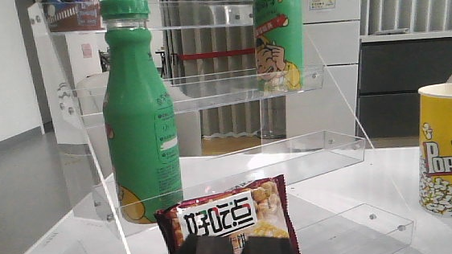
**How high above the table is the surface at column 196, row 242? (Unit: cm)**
21.4

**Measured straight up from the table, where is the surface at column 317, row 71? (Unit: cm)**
21.4

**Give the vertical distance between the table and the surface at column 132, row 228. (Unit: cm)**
10.0

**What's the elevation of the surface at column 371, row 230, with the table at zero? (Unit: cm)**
0.0

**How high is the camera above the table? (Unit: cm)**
26.8

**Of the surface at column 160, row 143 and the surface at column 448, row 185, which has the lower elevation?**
surface at column 448, row 185

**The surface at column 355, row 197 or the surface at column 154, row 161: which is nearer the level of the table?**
surface at column 355, row 197

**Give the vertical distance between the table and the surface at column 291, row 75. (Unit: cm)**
21.5

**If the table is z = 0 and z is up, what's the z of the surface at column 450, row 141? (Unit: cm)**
11.6

